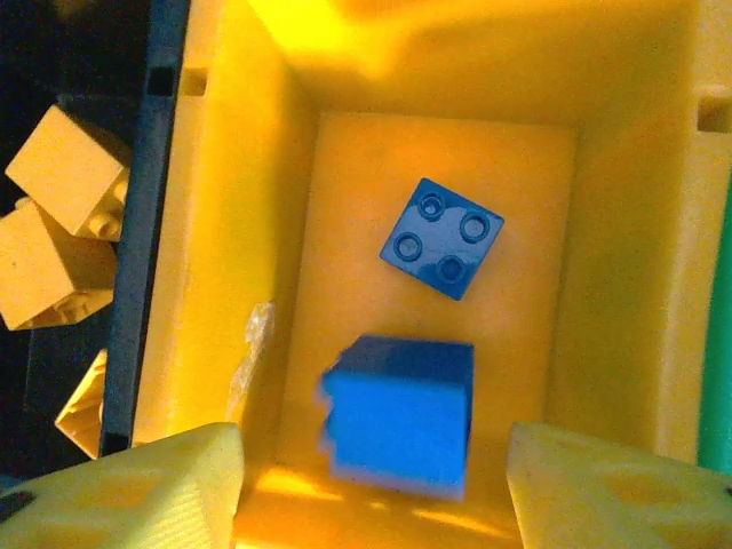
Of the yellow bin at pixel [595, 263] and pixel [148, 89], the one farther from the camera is the yellow bin at pixel [595, 263].
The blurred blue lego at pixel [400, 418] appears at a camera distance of 123 mm.
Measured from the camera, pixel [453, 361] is 142 mm away.
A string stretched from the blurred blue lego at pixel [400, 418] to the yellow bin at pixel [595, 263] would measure 72 mm.
